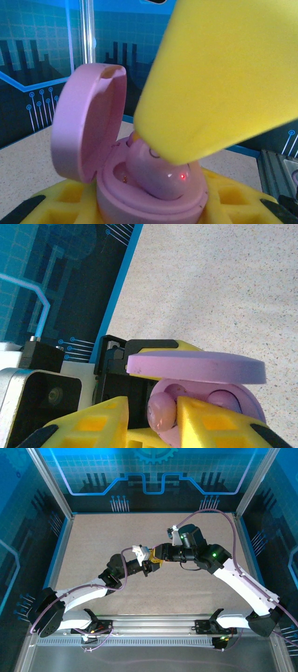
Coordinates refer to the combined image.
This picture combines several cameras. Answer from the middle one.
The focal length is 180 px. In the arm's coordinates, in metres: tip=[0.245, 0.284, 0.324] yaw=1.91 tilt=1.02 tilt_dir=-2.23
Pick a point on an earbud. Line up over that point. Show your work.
Earbud: pixel (161, 410)
Spot straight below the gripper: (154, 405)
Gap right in the picture: about 0.004 m
Gap up in the picture: about -0.003 m
Picture right, in the arm's axes = (cos(yaw), sin(yaw)) = (cos(1.91), sin(1.91)) = (-0.333, 0.943)
Picture up, in the arm's axes = (-sin(yaw), cos(yaw)) = (-0.943, -0.333)
Move = gap right * picture right + gap up * picture up = 0.004 * (-0.333, 0.943) + (-0.003) * (-0.943, -0.333) = (0.001, 0.005) m
Goal = tip + move = (0.245, 0.284) + (0.001, 0.005) = (0.246, 0.289) m
Length of the move = sqrt(0.001^2 + 0.005^2) = 0.005 m
Lined up already (within 0.02 m)? 0.005 < 0.02, so yes
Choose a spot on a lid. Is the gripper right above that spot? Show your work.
Lid: pixel (195, 367)
Spot straight below the gripper: (154, 405)
Gap right in the picture: about 0.037 m
Gap up in the picture: about 0.012 m
Picture right, in the arm's axes = (cos(yaw), sin(yaw)) = (cos(1.91), sin(1.91)) = (-0.333, 0.943)
Picture up, in the arm's axes = (-sin(yaw), cos(yaw)) = (-0.943, -0.333)
Move = gap right * picture right + gap up * picture up = 0.037 * (-0.333, 0.943) + 0.012 * (-0.943, -0.333) = (-0.024, 0.031) m
Goal = tip + move = (0.245, 0.284) + (-0.024, 0.031) = (0.221, 0.315) m
Length of the move = sqrt((-0.024)^2 + 0.031^2) = 0.039 m
Lined up (within 0.02 m)? 0.039 >= 0.02, so no
